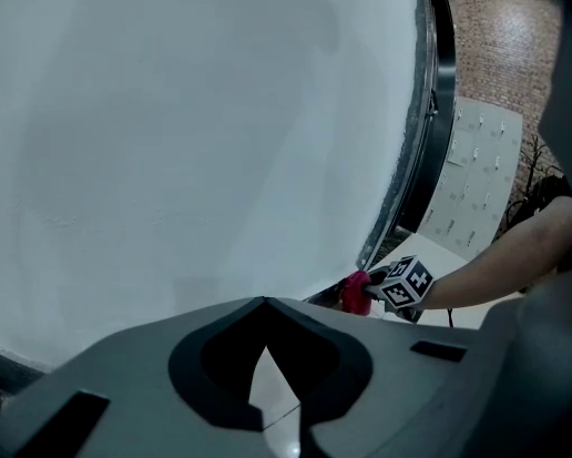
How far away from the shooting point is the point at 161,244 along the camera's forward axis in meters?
0.125

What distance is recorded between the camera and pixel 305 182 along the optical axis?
0.656ft

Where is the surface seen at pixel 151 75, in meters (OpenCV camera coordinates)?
(-0.087, -0.099, 0.062)

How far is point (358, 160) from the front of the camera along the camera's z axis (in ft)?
0.833

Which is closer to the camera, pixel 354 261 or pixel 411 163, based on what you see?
pixel 411 163

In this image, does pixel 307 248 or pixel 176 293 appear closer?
pixel 176 293

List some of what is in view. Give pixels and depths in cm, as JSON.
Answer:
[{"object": "wall", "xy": [191, 115], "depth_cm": 9.3}]

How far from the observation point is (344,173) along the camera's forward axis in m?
0.243

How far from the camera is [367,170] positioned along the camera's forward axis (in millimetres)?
287

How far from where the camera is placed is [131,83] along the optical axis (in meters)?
0.057

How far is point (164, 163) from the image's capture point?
0.323 ft

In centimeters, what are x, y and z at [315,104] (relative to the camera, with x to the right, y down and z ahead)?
(3.5, -13.4, 15.3)

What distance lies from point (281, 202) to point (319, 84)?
141 millimetres

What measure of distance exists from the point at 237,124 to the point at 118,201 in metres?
0.113

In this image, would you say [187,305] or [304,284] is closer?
[187,305]

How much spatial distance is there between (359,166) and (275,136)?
18.1 centimetres

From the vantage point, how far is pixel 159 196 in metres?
0.107

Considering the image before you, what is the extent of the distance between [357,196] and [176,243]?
0.301 m
